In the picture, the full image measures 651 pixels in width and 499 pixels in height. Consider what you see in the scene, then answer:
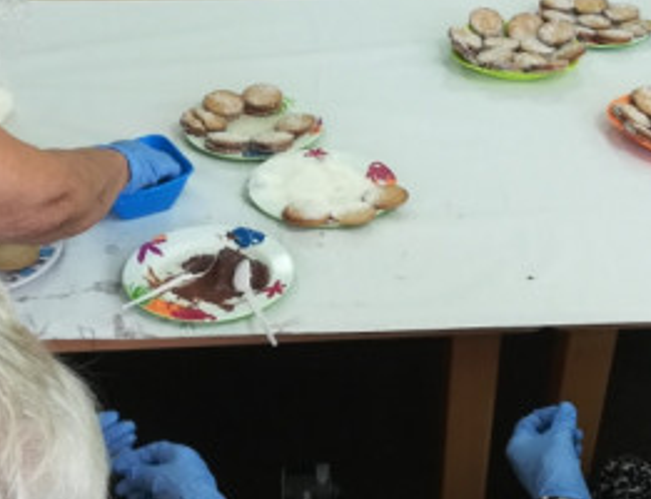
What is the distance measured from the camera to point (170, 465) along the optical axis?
1243 millimetres

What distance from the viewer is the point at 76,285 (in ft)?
4.41

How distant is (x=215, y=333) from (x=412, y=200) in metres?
0.38

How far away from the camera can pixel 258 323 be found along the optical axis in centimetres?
127

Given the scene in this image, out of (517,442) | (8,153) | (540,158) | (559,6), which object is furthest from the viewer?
(559,6)

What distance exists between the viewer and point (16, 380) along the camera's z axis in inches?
31.1

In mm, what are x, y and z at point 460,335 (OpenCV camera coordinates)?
(174, 111, 1344)

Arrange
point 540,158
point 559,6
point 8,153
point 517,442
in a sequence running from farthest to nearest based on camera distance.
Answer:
point 559,6, point 540,158, point 517,442, point 8,153

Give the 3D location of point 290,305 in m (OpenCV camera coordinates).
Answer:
(-0.04, 0.07, 1.30)

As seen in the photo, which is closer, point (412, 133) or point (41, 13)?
point (412, 133)

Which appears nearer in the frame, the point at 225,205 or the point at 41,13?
the point at 225,205

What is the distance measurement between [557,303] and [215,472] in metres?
1.00

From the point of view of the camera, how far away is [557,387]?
1.48 meters

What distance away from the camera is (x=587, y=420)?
152 centimetres

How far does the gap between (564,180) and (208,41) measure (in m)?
0.73

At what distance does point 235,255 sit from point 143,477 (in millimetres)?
301

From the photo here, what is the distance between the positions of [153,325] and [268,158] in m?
0.40

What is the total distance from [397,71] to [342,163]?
36 centimetres

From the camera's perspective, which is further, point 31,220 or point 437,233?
point 437,233

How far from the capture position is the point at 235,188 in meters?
1.53

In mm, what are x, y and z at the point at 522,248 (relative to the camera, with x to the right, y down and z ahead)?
(264, -1, 1396)

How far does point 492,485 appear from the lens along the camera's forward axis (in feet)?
6.70

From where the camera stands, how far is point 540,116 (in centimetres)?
169
